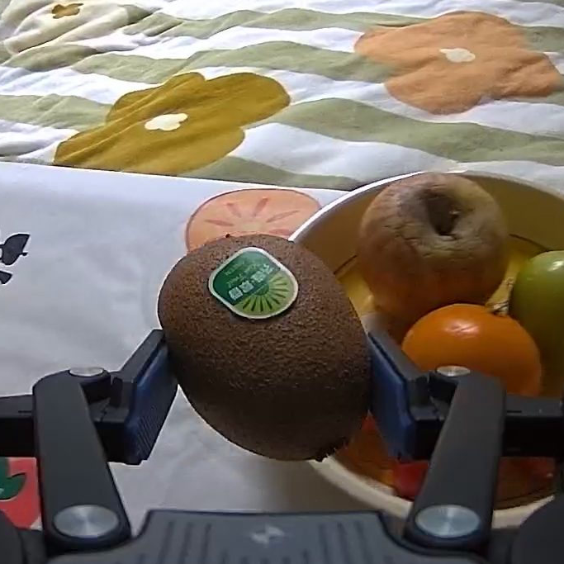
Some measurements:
Query: Grasp planning: width of the kiwi seen at <281, 384> (cm)? Just the number.
Result: 4.0
Query: Figure out whether the floral quilt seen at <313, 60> or the kiwi seen at <281, 384> is nearer the camera.
Result: kiwi
Query: Depth of the brownish apple from the viewer (cm)? Just the number.
Result: 26.0
